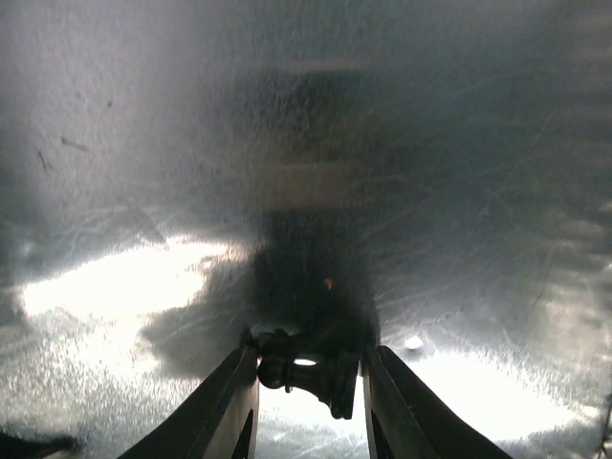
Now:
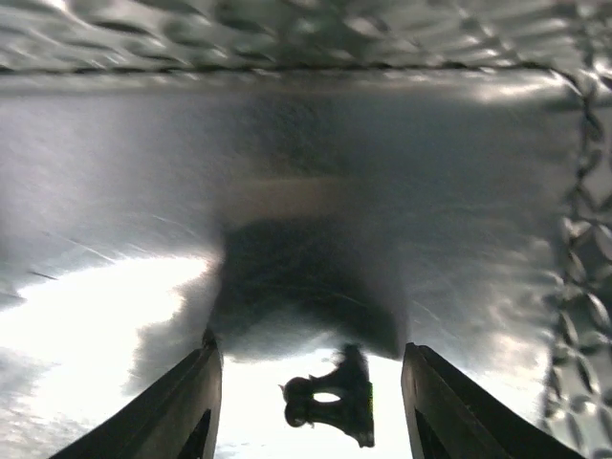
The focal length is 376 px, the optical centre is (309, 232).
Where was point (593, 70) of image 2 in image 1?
out of view
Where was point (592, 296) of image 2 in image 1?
out of view
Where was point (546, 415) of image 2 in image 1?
out of view
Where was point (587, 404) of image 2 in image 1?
out of view
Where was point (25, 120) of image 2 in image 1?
out of view
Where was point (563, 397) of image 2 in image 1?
out of view
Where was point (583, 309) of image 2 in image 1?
out of view
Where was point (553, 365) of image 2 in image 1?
out of view
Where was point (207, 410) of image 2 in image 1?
on the gripper
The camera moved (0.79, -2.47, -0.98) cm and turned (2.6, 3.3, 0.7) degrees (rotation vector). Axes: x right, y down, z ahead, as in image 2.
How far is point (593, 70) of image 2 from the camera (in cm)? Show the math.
Match in image 1: out of view, so can't triangulate
Estimated depth ≈ 8.2 cm
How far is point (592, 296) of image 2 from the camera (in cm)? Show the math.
Match in image 1: out of view, so can't triangulate
Estimated depth ≈ 9.2 cm
